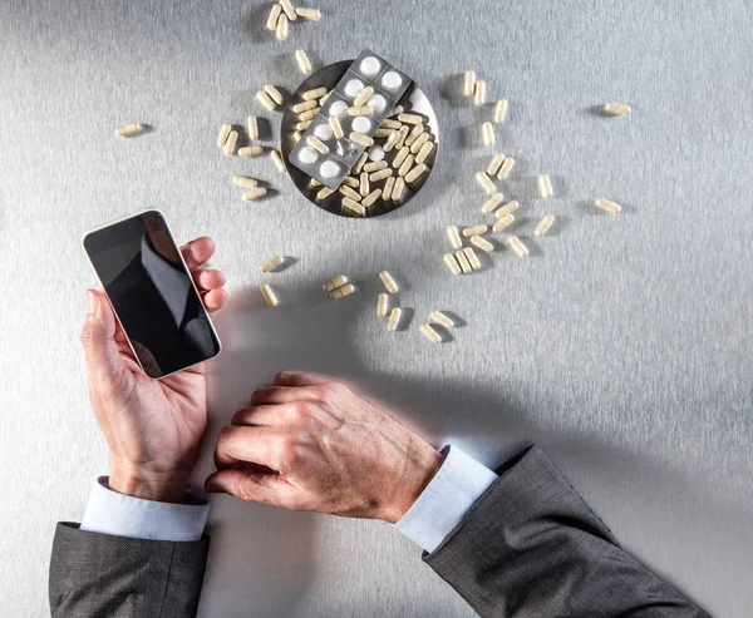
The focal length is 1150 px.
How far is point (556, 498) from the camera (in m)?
0.94
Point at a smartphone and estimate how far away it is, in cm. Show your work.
Pixel: (152, 293)
Opposite edges: (116, 222), (188, 366)
Size in the image = √((188 − 116)² + (366 − 222)²) = 161 px
Real size ≈ 12.8 cm
Depth = focal length × real size / size in the image = 1150 × 12.8 / 161 = 91.4 cm
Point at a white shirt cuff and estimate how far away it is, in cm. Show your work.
Pixel: (143, 515)
Opposite edges: (85, 510), (205, 523)
Size in the image = √((205 − 85)² + (523 − 510)²) = 121 px
Real size ≈ 9.8 cm
Depth = focal length × real size / size in the image = 1150 × 9.8 / 121 = 93.1 cm
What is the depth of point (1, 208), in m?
0.98
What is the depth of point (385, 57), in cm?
97.4
